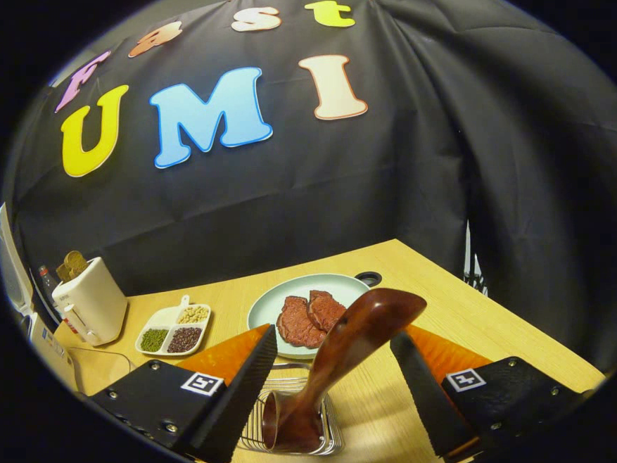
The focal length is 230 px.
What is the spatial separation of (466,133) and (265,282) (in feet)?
2.305

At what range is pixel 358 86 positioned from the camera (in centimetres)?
54.9

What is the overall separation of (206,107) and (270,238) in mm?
461

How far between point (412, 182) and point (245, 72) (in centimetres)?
63.1

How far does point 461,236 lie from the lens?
0.617 metres

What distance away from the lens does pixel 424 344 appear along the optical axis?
9.9 cm

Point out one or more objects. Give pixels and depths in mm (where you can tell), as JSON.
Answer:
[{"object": "dark wooden spoon", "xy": [359, 334], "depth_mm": 85}, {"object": "plate", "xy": [274, 301], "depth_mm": 366}, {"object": "wire chopstick holder", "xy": [331, 435]}, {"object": "white toaster", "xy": [87, 301]}, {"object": "bottle", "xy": [45, 280]}]

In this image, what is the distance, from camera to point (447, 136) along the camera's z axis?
54.4cm

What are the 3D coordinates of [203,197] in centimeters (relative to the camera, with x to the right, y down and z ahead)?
(-27.7, -10.1, 54.6)

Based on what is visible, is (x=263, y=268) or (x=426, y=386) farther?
(x=263, y=268)

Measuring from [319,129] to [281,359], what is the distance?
0.594 metres

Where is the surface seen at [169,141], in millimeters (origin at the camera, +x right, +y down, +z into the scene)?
(-388, -275, 490)

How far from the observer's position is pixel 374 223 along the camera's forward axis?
63.0 centimetres

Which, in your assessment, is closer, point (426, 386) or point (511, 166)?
point (426, 386)

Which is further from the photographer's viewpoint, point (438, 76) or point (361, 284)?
point (438, 76)

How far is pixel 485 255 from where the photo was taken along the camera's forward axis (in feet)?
1.846

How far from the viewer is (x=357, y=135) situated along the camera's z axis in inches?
22.68

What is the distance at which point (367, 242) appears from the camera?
0.638 m
